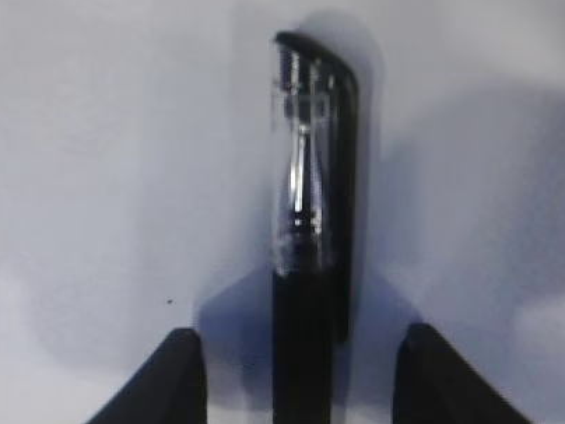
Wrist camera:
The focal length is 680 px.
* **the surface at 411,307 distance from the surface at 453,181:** 2 centimeters.
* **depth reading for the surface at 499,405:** 9 centimeters.
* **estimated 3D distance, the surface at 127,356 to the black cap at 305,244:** 4 centimeters.
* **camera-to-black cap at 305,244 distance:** 11 centimeters.
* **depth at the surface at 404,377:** 11 centimeters.
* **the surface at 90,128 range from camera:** 11 centimeters.
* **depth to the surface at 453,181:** 11 centimeters.
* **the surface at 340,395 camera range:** 12 centimeters.
